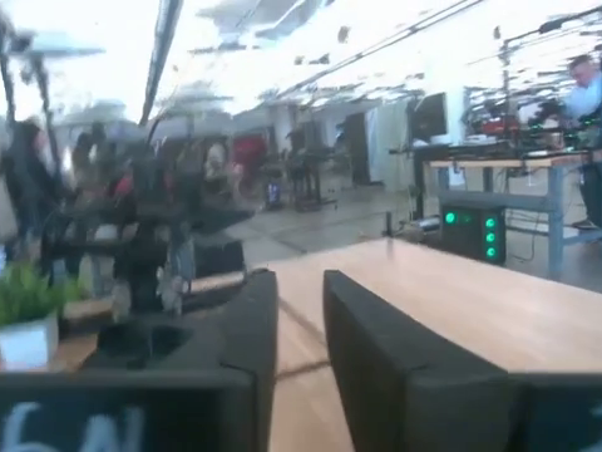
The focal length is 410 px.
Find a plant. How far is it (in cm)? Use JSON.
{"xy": [14, 299], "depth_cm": 56.2}
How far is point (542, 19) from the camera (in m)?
3.312
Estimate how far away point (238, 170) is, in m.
4.057
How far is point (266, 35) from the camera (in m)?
3.898
